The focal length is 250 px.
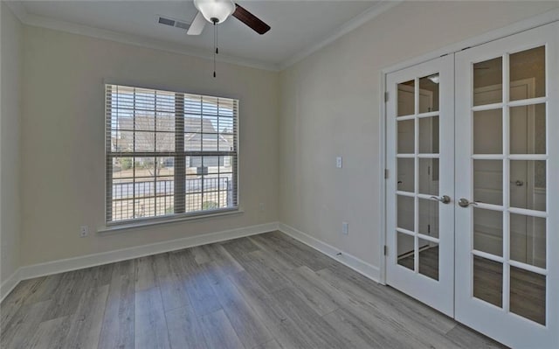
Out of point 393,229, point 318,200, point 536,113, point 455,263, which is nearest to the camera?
point 536,113

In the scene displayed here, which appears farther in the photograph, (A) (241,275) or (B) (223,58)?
(B) (223,58)

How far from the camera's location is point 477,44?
1838 millimetres

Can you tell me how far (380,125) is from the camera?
255 centimetres

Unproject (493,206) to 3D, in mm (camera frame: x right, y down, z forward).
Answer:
(1563, 237, 1802)

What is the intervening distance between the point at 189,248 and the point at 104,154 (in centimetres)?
166

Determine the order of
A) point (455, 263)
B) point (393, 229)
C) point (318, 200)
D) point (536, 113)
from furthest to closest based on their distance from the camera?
1. point (318, 200)
2. point (393, 229)
3. point (455, 263)
4. point (536, 113)

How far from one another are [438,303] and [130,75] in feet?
13.7

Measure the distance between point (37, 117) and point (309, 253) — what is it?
3583 millimetres

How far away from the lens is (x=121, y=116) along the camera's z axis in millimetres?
3152

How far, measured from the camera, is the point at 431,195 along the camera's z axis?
7.14ft

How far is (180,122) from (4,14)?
72.5 inches

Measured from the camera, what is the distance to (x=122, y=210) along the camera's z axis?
10.5ft

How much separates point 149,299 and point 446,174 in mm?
2867

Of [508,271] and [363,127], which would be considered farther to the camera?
[363,127]

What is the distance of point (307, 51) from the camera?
11.7 ft

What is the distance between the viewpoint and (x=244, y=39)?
327 cm

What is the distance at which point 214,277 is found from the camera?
272cm

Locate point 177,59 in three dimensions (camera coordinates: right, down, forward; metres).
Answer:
(-1.43, -1.60, 3.45)

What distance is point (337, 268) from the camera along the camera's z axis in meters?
2.91

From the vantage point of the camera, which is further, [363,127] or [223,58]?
[223,58]

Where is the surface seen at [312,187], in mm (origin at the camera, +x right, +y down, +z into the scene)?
(484, 194, 3641)

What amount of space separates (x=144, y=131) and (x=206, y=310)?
239 cm
